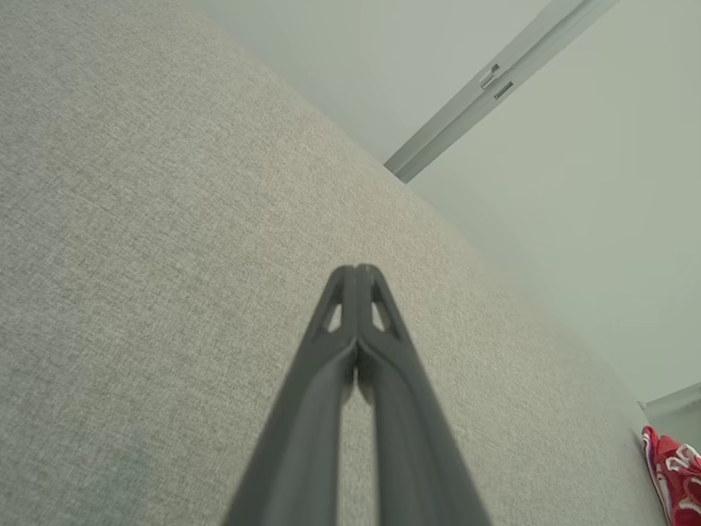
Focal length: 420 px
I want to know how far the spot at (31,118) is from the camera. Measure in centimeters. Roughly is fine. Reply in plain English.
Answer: From where the picture was taken, the spot at (31,118) is about 19 cm away.
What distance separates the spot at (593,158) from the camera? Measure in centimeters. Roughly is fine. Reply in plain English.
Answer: The range from the camera to the spot at (593,158) is 76 cm.
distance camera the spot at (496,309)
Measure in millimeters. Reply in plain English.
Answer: The depth of the spot at (496,309) is 432 mm.
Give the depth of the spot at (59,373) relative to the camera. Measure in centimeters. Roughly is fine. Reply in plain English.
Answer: The range from the camera to the spot at (59,373) is 15 cm.
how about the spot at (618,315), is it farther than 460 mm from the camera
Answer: Yep
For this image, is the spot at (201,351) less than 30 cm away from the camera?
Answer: Yep
